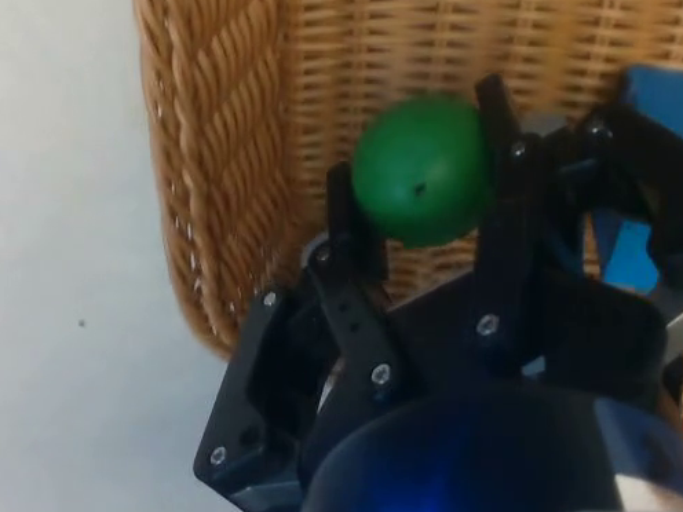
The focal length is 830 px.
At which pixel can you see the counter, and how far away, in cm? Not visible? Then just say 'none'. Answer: <10, 205>, 34 centimeters
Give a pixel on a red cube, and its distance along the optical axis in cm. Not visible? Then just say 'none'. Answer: none
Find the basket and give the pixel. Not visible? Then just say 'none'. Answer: <209, 109>
